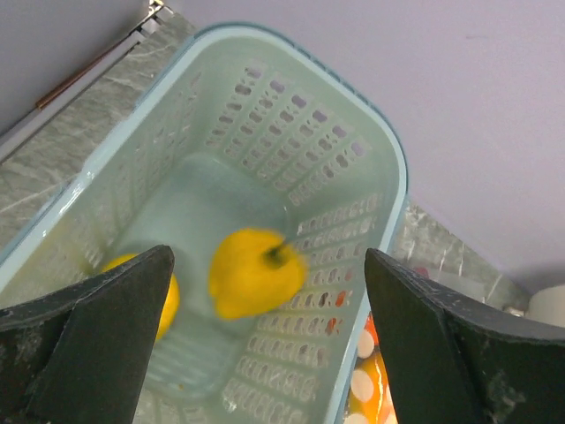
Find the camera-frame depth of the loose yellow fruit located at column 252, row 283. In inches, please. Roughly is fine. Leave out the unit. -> 11
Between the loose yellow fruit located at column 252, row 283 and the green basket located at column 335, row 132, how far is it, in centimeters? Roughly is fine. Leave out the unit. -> 15
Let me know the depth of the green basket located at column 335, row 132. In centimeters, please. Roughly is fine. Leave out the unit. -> 30
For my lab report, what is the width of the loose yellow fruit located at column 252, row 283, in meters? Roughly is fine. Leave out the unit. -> 0.09
